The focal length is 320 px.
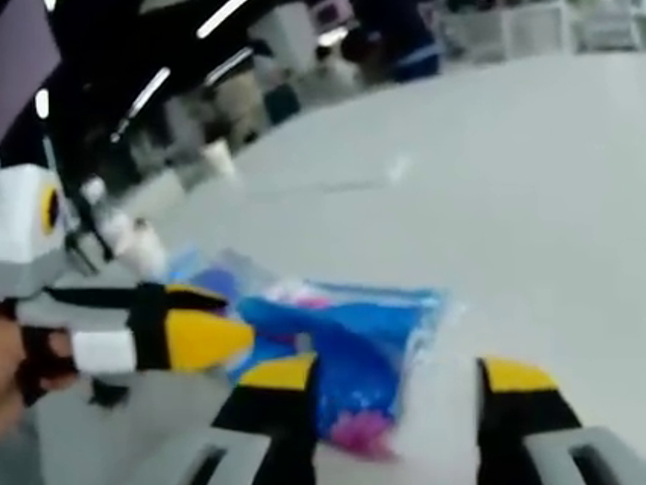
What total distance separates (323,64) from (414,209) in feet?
9.320

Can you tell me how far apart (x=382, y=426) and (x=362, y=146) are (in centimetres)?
45.7

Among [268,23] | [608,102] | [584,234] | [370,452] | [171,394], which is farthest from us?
[268,23]

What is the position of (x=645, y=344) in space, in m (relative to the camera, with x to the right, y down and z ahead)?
(0.152, 0.057, 0.092)

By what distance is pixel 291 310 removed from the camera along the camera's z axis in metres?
0.197

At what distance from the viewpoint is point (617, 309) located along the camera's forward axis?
4.59 inches

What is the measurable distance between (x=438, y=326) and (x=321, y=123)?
76.6 centimetres

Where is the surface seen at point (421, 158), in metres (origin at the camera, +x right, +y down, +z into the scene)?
(0.121, -0.104, 0.377)

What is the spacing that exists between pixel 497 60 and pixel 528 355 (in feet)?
9.676

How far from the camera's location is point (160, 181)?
204.5cm

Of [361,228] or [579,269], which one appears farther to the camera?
[361,228]

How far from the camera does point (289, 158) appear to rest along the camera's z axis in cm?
66.0

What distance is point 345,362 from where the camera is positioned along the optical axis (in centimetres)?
17.2

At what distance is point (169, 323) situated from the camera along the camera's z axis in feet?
0.497

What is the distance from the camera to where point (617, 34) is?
135.7 centimetres

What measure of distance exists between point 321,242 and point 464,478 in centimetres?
25.0

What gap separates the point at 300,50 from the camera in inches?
175.38

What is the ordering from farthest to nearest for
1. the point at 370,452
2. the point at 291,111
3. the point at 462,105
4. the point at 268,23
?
1. the point at 268,23
2. the point at 291,111
3. the point at 462,105
4. the point at 370,452

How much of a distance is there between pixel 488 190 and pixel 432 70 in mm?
1925

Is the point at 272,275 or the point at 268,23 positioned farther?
the point at 268,23

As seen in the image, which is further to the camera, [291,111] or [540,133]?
[291,111]

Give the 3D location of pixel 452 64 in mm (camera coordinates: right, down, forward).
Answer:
(1077, -1569, 2351)

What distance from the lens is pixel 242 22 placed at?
13.496 ft
